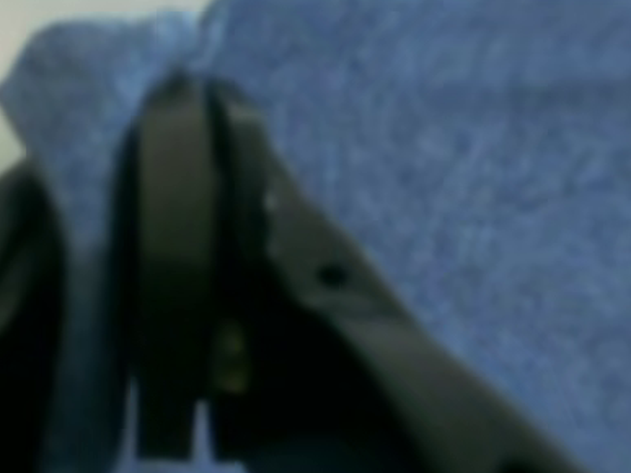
[request] farther from camera: the spot at column 348, row 312 or the spot at column 494, row 338?
[reply] the spot at column 494, row 338
[request] Which is at less depth: the spot at column 400, row 214 or the spot at column 447, row 415?
[reply] the spot at column 447, row 415
[request] What's the camera depth reading for the spot at column 421, row 291?
[reply] about 0.147 m
